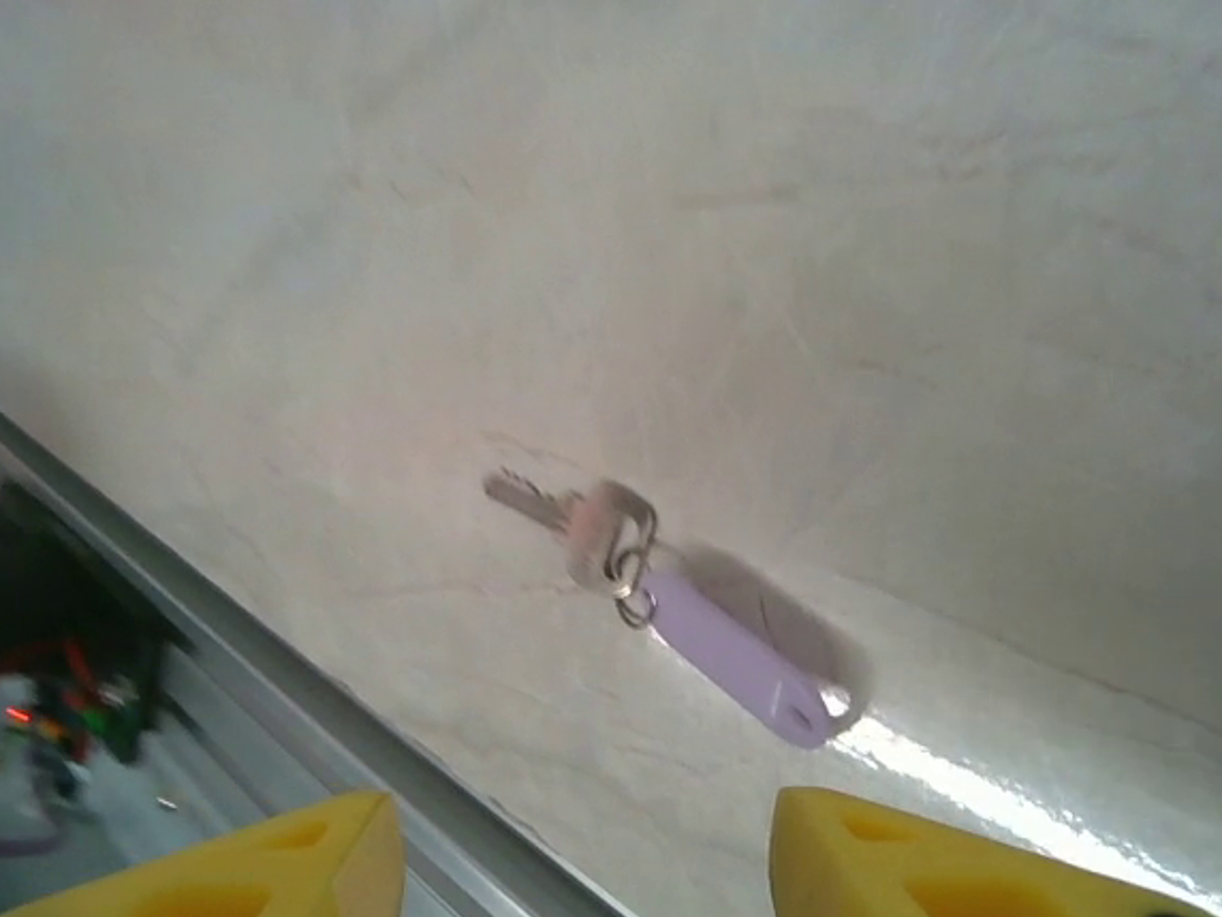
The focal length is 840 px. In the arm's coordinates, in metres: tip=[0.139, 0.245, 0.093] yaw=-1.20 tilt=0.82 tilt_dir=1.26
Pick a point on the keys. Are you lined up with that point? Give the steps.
Keys: pixel (669, 610)
Spot straight below the gripper: (863, 707)
Gap right in the picture ≈ -0.038 m
Gap up in the picture ≈ 0.017 m
Picture right, in the arm's axes = (cos(yaw), sin(yaw)) = (cos(-1.20), sin(-1.20)) = (0.362, -0.932)
Picture up, in the arm's axes = (-sin(yaw), cos(yaw)) = (0.932, 0.362)
Move = gap right × picture right + gap up × picture up = -0.038 × (0.362, -0.932) + 0.017 × (0.932, 0.362) = (0.002, 0.042) m
Target = tip + move = (0.139, 0.245) + (0.002, 0.042) = (0.141, 0.287) m
Length of the move = √(0.002² + 0.042²) = 0.042 m
Lined up (within 0.02 m)? 0.042 ≥ 0.02, so no
